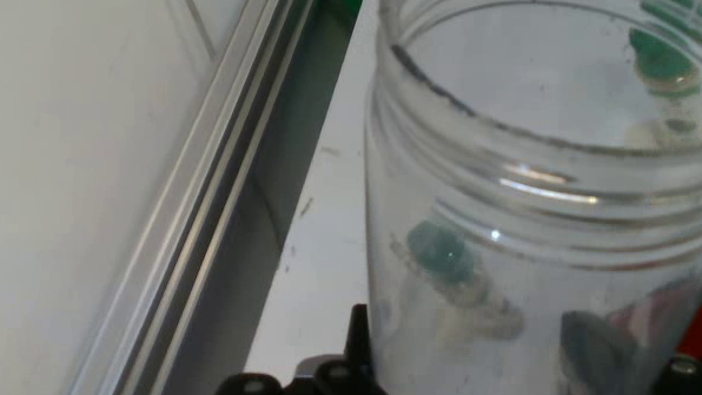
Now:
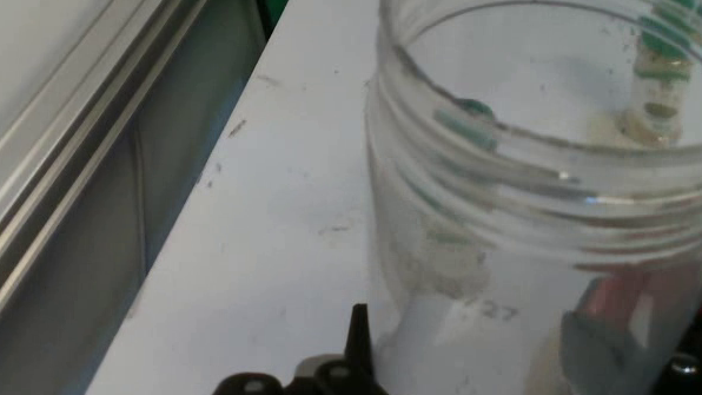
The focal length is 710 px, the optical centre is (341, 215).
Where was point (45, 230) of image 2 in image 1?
[182, 319]
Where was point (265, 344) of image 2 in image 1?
out of view
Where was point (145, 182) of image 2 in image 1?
[282, 227]
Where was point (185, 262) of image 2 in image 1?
[272, 348]
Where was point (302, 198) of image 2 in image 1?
[362, 270]
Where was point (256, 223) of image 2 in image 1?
[325, 301]
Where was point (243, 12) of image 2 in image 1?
[345, 36]
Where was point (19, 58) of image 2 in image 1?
[140, 172]
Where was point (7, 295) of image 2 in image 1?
[161, 382]
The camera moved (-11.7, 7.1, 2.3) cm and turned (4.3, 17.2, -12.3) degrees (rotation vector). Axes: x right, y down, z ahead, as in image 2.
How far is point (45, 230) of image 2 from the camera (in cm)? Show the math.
Match in image 1: (182, 319)
Lens distortion: small
With the camera's turn undone = (182, 319) rotated by (-4.3, -17.2, 12.3) degrees = (-97, 325)
Parallax in x = -97 − 45 = -142 px
Pixels from centre = -97 − 341 = -438 px
Depth = (focal length × move right − pixels from centre × move ahead) / parallax = (710 × (-11.7) − (-438) × 2.3) / (-142) = (-8307 − (-1007.4)) / (-142) = -7299.6 / (-142) = 51.4 cm
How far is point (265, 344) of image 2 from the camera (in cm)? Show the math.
Match in image 1: out of view, so can't triangulate
Depth by eye ≈ 37.7 cm
